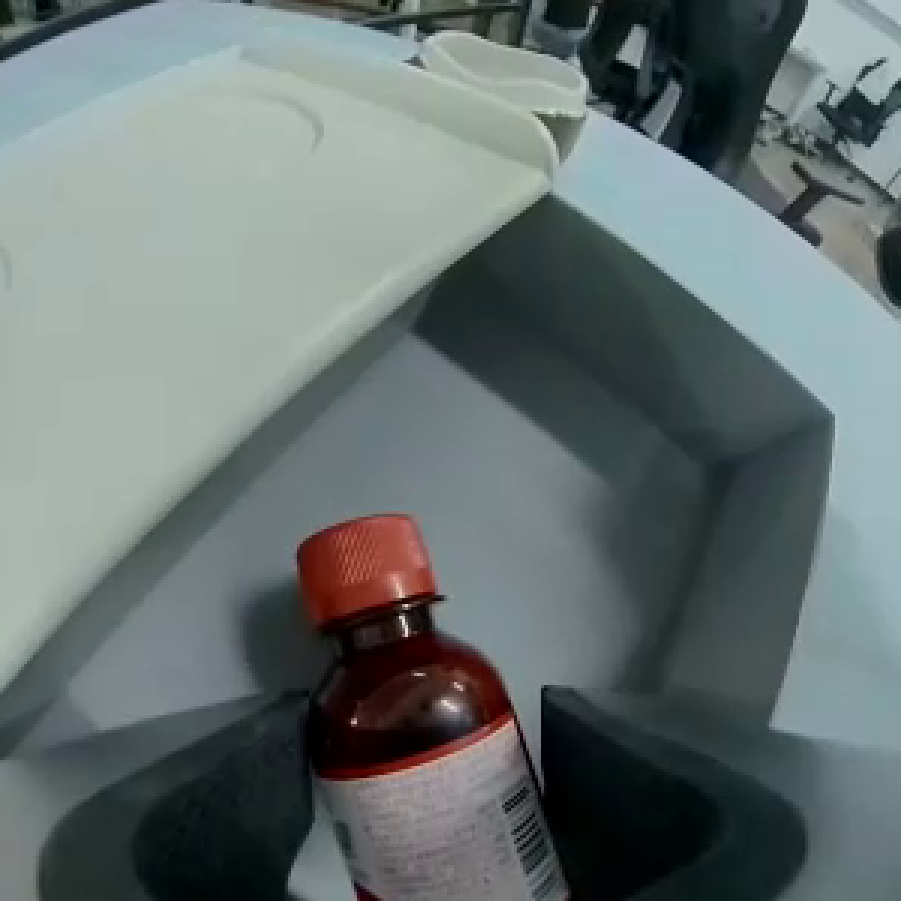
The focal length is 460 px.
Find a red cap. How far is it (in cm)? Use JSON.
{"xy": [367, 569], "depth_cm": 8.7}
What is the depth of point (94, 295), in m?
0.080
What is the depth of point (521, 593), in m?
0.134
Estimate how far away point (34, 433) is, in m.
0.067
